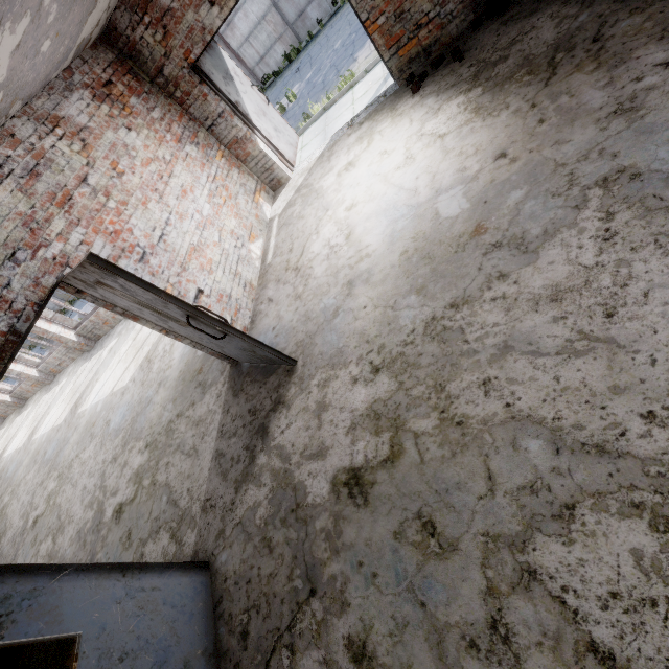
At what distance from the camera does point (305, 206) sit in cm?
552

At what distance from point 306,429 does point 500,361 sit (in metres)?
1.88

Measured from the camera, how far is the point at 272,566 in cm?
287

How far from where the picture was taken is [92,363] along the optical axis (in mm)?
10773

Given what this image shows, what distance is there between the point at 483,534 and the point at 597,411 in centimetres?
97

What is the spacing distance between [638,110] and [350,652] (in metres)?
4.35

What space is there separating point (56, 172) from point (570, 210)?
16.2 ft

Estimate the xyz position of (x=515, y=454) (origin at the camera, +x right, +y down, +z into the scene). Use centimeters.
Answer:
(112, 74, 206)

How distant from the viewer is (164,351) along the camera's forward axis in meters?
6.89

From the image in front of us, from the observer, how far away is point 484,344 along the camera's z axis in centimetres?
249

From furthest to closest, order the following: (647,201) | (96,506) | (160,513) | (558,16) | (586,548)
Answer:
(96,506)
(160,513)
(558,16)
(647,201)
(586,548)

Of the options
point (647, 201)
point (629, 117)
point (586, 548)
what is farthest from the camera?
point (629, 117)

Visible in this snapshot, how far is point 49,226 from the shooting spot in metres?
3.35

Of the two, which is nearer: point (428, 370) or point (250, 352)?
point (428, 370)

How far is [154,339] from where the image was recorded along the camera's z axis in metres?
7.70

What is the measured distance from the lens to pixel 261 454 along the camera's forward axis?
358 cm

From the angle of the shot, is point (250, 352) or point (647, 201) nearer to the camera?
point (647, 201)

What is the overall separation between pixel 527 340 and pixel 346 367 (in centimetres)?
160

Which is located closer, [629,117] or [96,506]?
[629,117]

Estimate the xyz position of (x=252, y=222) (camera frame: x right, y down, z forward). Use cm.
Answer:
(-145, -198, 590)

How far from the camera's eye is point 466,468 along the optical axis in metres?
2.21

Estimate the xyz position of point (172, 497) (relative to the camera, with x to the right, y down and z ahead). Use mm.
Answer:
(-2095, 2109, 4340)

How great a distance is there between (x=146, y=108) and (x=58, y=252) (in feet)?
9.63
